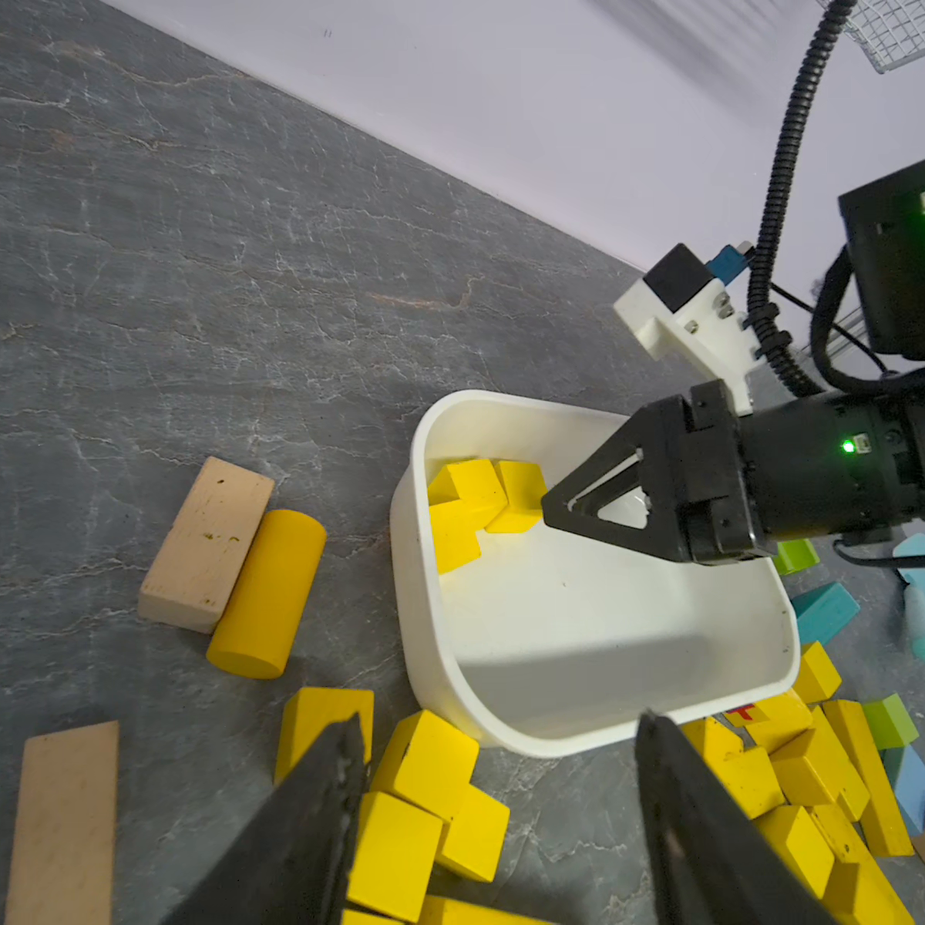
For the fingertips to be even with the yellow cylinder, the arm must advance 4 inches.
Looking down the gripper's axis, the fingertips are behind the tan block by 4 inches.
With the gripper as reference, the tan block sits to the left.
